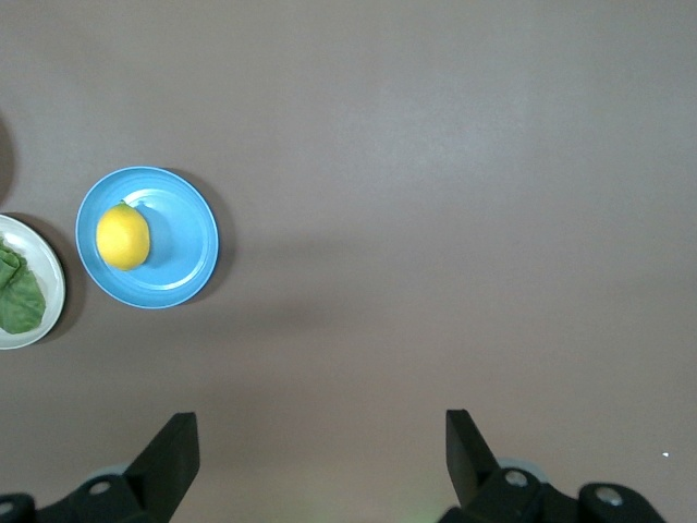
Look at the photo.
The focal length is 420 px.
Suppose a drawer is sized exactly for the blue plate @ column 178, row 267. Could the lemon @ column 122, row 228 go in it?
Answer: Yes.
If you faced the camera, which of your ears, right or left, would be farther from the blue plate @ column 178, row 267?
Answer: Left.
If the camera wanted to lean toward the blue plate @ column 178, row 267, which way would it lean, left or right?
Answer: Left.
